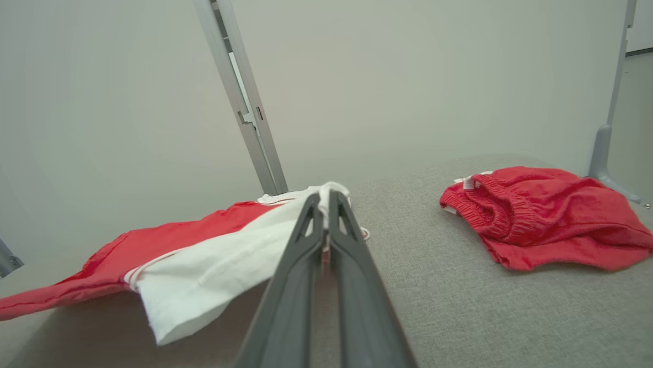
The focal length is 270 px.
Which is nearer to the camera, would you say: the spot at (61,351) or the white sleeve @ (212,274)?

white sleeve @ (212,274)

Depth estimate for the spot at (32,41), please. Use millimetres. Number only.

613

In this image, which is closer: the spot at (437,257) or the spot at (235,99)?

spot at (437,257)

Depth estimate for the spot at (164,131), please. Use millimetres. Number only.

731

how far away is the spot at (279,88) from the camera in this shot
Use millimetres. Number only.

698

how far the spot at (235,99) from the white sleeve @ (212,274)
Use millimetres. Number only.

665

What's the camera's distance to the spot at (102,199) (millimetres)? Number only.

811

